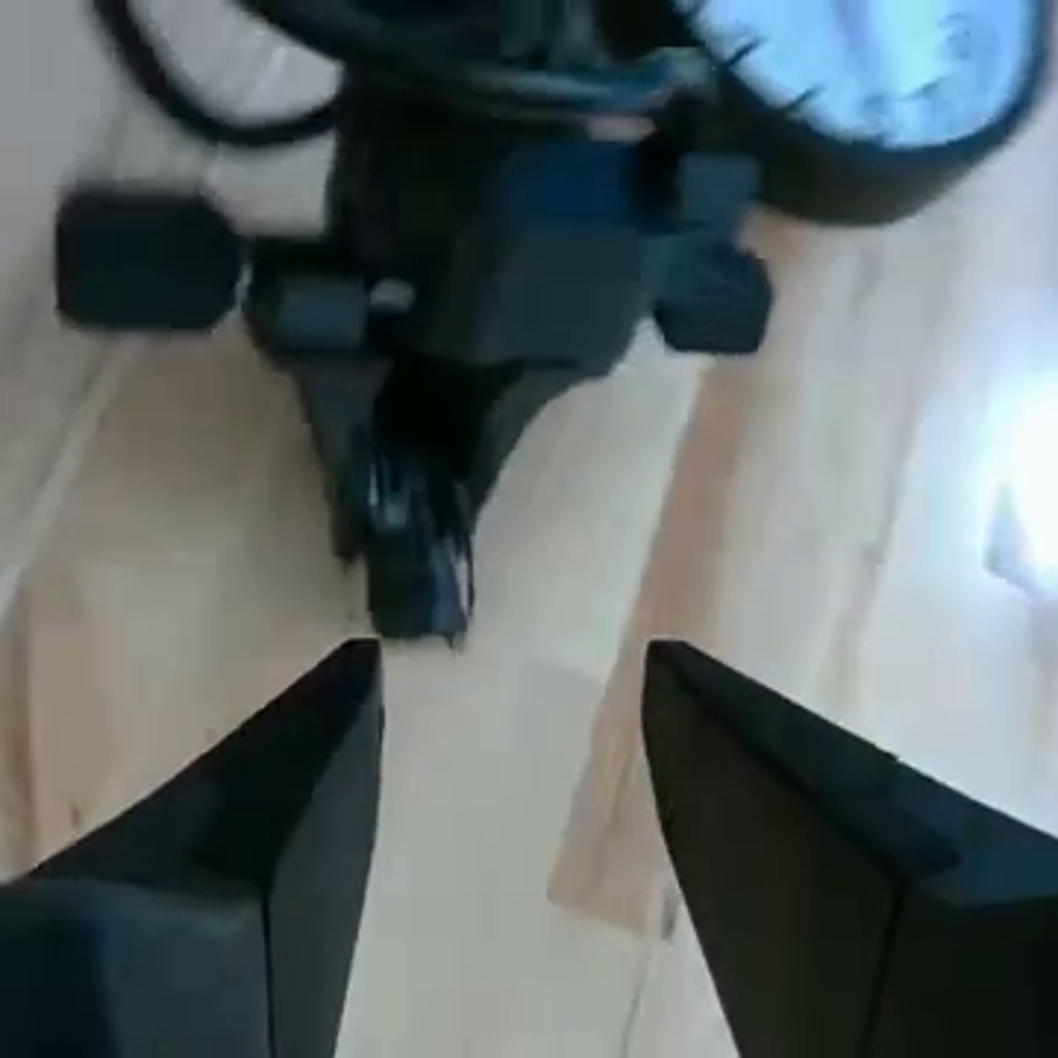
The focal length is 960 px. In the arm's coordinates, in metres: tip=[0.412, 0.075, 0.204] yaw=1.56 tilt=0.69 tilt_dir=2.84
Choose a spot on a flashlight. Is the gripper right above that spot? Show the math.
Flashlight: at (415, 568)
Going straight down, the gripper lands at: (333, 778)
Gap right in the picture ~ 0.014 m
Gap up in the picture ~ 0.053 m
Picture right, in the arm's axes = (cos(yaw), sin(yaw)) = (cos(1.56), sin(1.56)) = (0.011, 1.000)
Picture up, in the arm's axes = (-sin(yaw), cos(yaw)) = (-1.000, 0.011)
Move = gap right * picture right + gap up * picture up = 0.014 * (0.011, 1.000) + 0.053 * (-1.000, 0.011) = (-0.053, 0.015) m
Target = tip + move = (0.412, 0.075) + (-0.053, 0.015) = (0.359, 0.090) m
Distance to move = sqrt((-0.053)**2 + 0.015**2) = 0.055 m
Lined up (within 0.02 m)? 0.055 >= 0.02, so no
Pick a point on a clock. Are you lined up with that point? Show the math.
Clock: at (871, 69)
Going straight down, the gripper lands at: (333, 778)
Gap right in the picture ~ 0.184 m
Gap up in the picture ~ 0.257 m
Picture right, in the arm's axes = (cos(yaw), sin(yaw)) = (cos(1.56), sin(1.56)) = (0.011, 1.000)
Picture up, in the arm's axes = (-sin(yaw), cos(yaw)) = (-1.000, 0.011)
Move = gap right * picture right + gap up * picture up = 0.184 * (0.011, 1.000) + 0.257 * (-1.000, 0.011) = (-0.255, 0.187) m
Target = tip + move = (0.412, 0.075) + (-0.255, 0.187) = (0.157, 0.262) m
Distance to move = sqrt((-0.255)**2 + 0.187**2) = 0.316 m
Lined up (within 0.02 m)? 0.316 >= 0.02, so no
